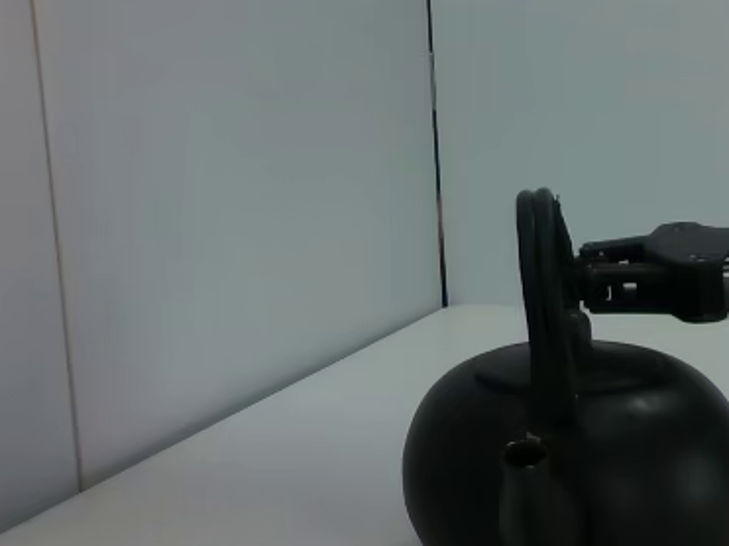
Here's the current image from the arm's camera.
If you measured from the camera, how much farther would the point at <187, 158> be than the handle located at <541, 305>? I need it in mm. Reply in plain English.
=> Estimated 248 mm.
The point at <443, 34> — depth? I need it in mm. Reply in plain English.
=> Somewhere near 917 mm.
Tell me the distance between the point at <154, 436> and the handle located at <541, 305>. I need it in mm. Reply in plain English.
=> 314 mm
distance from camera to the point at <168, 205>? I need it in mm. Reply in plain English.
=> Close to 675 mm.
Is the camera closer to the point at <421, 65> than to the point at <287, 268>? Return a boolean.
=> false
